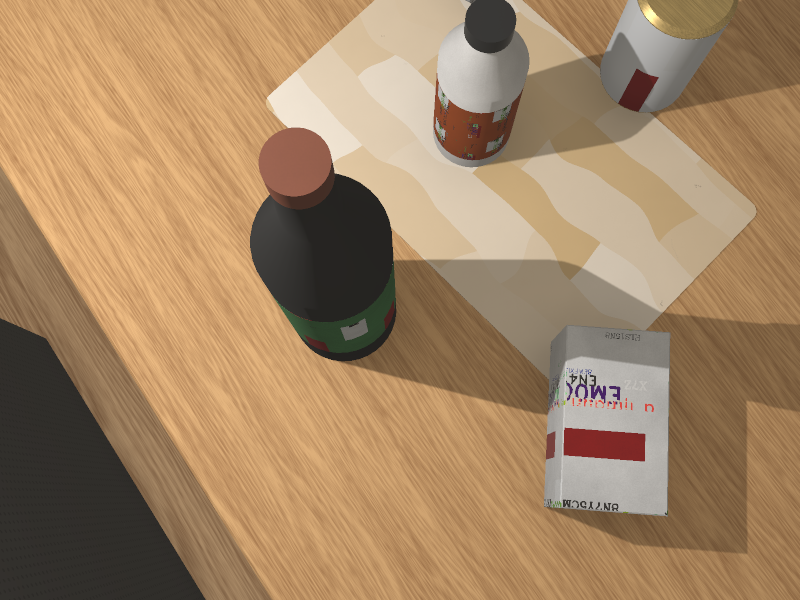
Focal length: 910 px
Input: the box at 608,421 or the bottle at 323,249 nearer to camera
Reply in plain English.
Output: The bottle sits closer.
Input: Check whether the can at 660,49 lies at a greater depth than the spot at pixel 31,584. Yes or no?
Output: No.
Input: Hey, which is nearer the camera, the spot at pixel 384,197 or the spot at pixel 645,413? Reply in plain English.
Output: The spot at pixel 645,413, by the look of it.
Input: Is the spot at pixel 569,477 less than 30 cm out from the lens? Yes or no?
Output: No.
